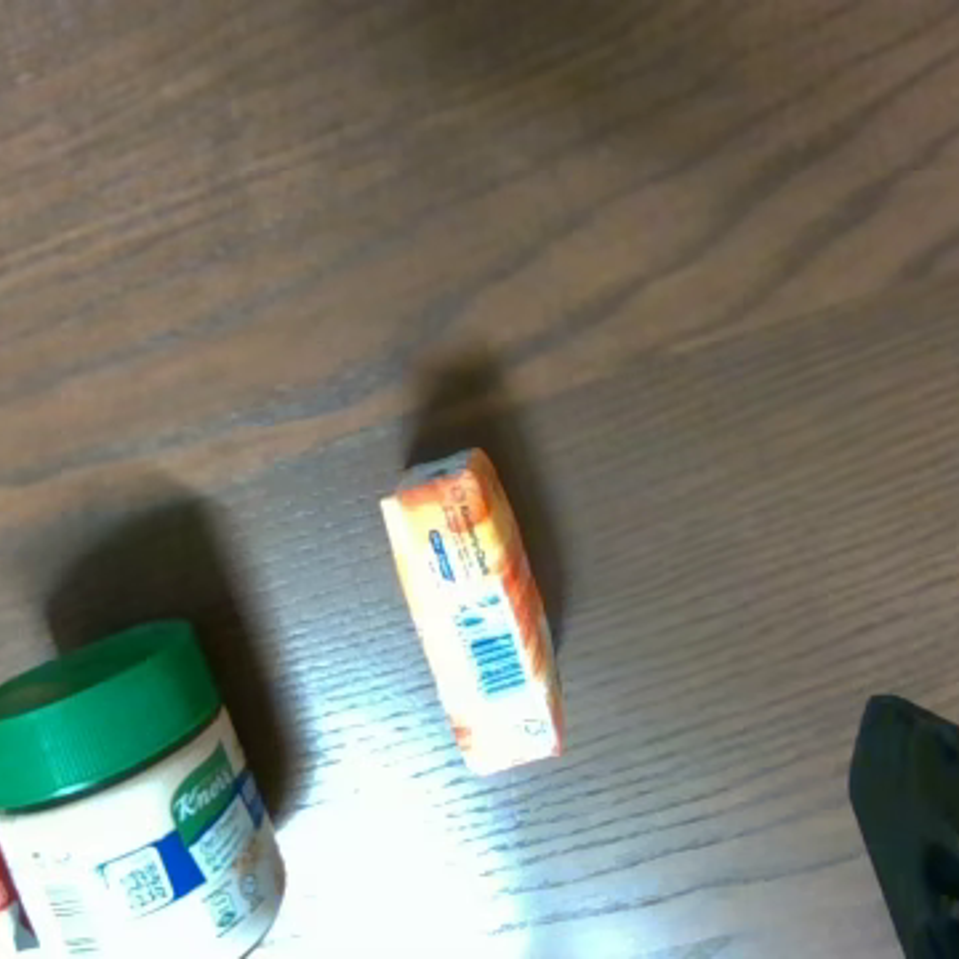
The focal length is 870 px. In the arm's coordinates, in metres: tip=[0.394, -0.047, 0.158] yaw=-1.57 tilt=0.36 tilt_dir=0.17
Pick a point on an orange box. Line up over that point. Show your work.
Orange box: at (464, 571)
Where the gripper would land: (425, 585)
Gap right in the picture ~ 0.009 m
Gap up in the picture ~ 0.004 m
Picture right, in the arm's axes = (cos(yaw), sin(yaw)) = (cos(-1.57), sin(-1.57)) = (0.001, -1.000)
Picture up, in the arm's axes = (-sin(yaw), cos(yaw)) = (1.000, 0.001)
Move = gap right * picture right + gap up * picture up = 0.009 * (0.001, -1.000) + 0.004 * (1.000, 0.001) = (0.004, -0.009) m
New position = tip + move = (0.394, -0.047) + (0.004, -0.009) = (0.398, -0.056) m
Distance to move = sqrt(0.004**2 + (-0.009)**2) = 0.010 m
Lined up before the move (within 0.02 m)? 0.010 < 0.02, so yes
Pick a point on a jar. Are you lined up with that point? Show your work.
Jar: at (126, 811)
Where the gripper would land: (425, 585)
Gap right in the picture ~ -0.071 m
Gap up in the picture ~ -0.055 m
Picture right, in the arm's axes = (cos(yaw), sin(yaw)) = (cos(-1.57), sin(-1.57)) = (0.001, -1.000)
Picture up, in the arm's axes = (-sin(yaw), cos(yaw)) = (1.000, 0.001)
Move = gap right * picture right + gap up * picture up = -0.071 * (0.001, -1.000) + (-0.055) * (1.000, 0.001) = (-0.055, 0.071) m
New position = tip + move = (0.394, -0.047) + (-0.055, 0.071) = (0.339, 0.024) m
Distance to move = sqrt((-0.055)**2 + 0.071**2) = 0.090 m
Lined up (within 0.02 m)? 0.090 >= 0.02, so no
